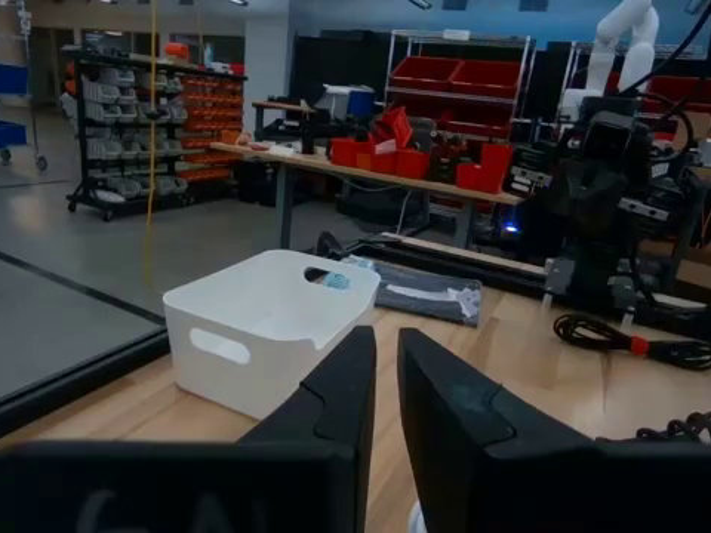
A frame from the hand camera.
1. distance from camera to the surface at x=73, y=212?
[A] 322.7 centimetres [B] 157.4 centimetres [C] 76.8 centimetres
A
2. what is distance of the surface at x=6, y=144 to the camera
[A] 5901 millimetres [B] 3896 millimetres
B
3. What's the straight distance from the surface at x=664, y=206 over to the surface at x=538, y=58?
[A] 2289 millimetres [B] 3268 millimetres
B
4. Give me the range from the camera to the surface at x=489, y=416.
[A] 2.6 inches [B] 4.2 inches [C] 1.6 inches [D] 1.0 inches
A
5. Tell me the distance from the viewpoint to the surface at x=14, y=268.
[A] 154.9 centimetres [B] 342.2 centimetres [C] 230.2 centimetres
C
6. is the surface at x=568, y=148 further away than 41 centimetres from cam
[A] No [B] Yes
B
